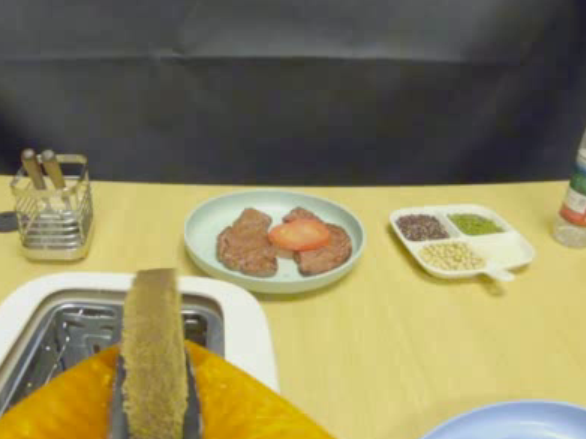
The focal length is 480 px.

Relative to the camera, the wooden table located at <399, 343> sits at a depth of 422 mm.
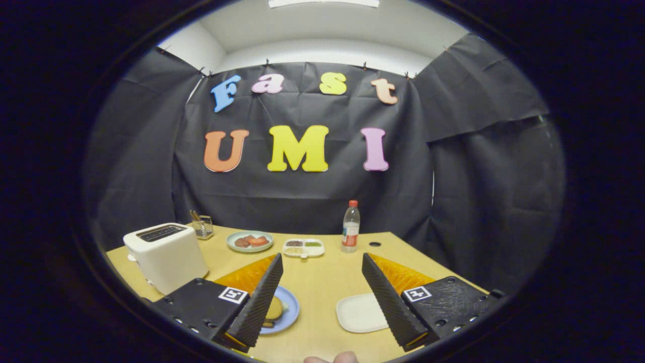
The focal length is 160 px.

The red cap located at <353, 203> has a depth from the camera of 588 mm.
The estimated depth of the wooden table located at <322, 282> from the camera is 370 mm.
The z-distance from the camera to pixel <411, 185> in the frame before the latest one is 882 mm.
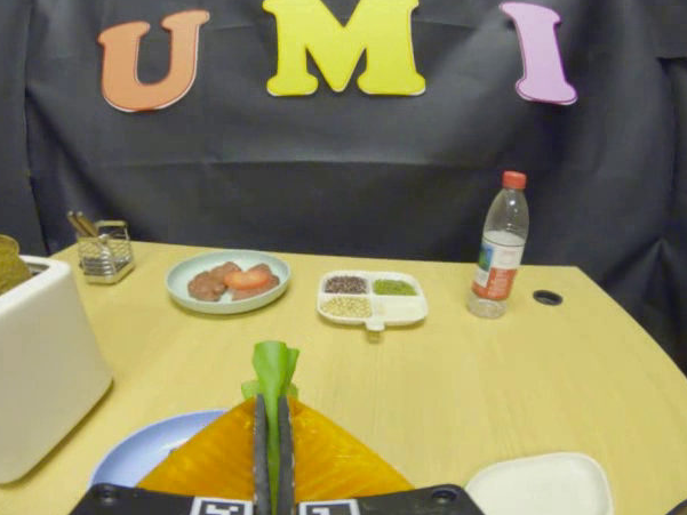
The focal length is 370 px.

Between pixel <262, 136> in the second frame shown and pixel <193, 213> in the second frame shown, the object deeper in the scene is pixel <262, 136> in the second frame shown.
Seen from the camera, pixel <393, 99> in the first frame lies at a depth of 793 mm.
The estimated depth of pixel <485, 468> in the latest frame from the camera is 253 mm.
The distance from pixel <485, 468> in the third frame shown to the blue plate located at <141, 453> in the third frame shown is 292 mm.
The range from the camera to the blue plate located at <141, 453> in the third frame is 227 mm.
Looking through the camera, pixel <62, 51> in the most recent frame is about 632 mm away.
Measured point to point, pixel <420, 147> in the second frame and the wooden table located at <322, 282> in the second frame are 1034 mm apart.
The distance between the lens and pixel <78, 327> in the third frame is 269 mm.
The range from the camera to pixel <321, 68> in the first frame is 748 mm.
